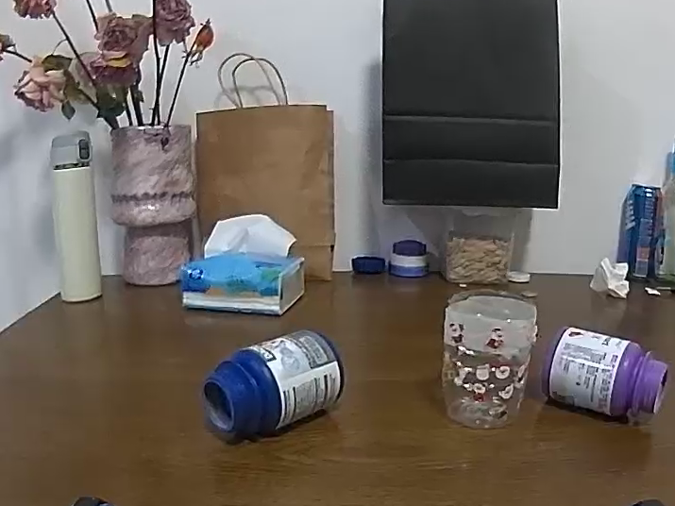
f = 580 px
[request] Where should a text box go to avoid covering the purple bottle at (603, 373), right or left?
[reply] left
[request] To push the purple bottle at (603, 373) away from the blue bottle at (276, 383), should I put my hand on the left or right side of the purple bottle at (603, 373), as seen from the camera?
[reply] left
